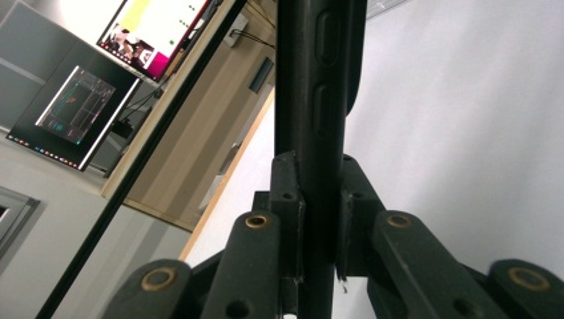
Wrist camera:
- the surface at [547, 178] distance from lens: 14 centimeters
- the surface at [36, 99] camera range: 148 centimeters
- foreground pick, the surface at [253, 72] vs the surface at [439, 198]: the surface at [439, 198]
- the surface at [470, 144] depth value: 17 centimeters
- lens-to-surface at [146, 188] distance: 136 centimeters
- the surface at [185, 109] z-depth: 141 centimeters
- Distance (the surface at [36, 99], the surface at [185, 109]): 80 centimeters
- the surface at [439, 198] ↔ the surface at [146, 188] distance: 141 centimeters
